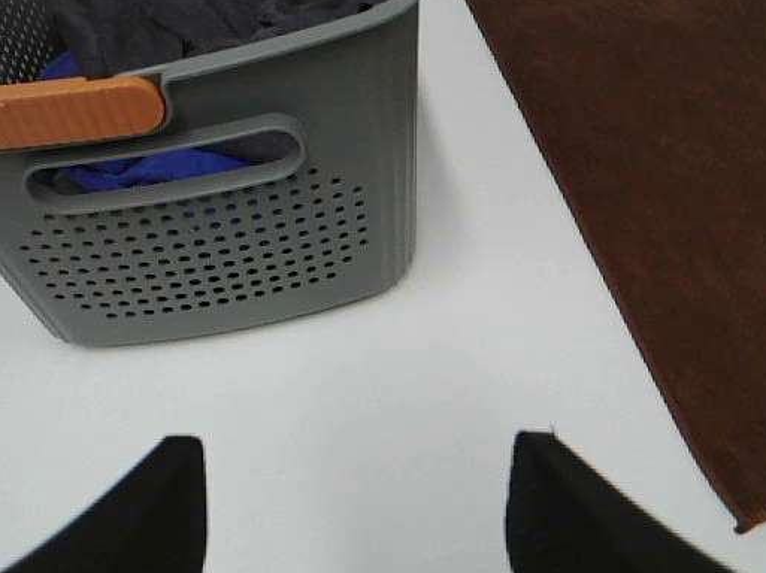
Tell me the end-effector-frame translation to the orange handle seen at [15, 114]. Report lengths in inches. Return JSON. Count right and up and forward as positive.
=> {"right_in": -4.9, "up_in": 1.4, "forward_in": 7.2}
